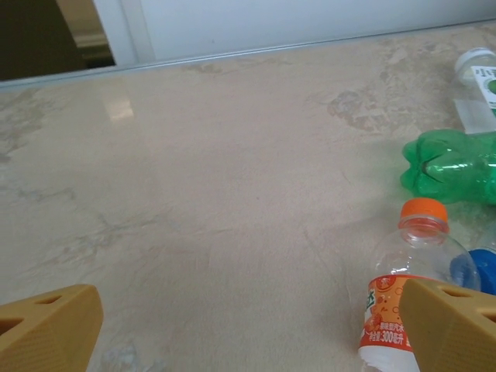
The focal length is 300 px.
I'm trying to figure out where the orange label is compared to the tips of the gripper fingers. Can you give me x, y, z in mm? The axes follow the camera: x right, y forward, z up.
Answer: (74, 67, -43)
